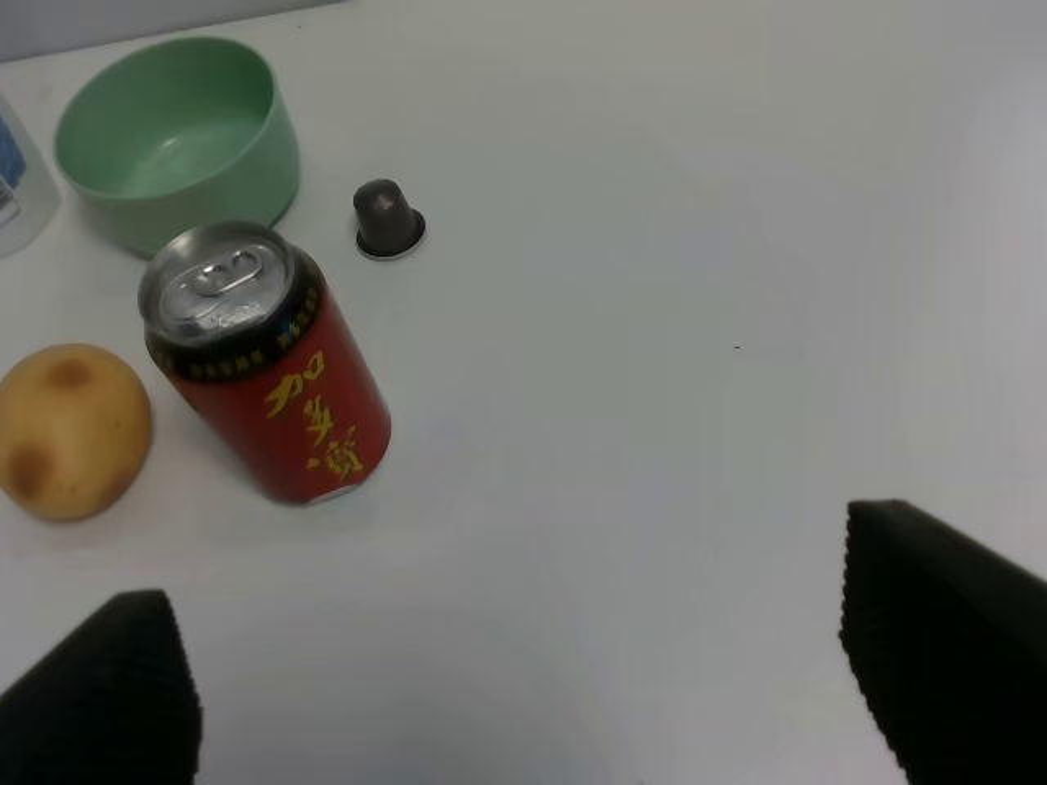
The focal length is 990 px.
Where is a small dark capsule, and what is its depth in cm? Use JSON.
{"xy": [390, 218], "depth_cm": 48.9}
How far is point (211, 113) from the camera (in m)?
0.562
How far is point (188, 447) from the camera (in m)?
0.444
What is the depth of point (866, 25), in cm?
56.3
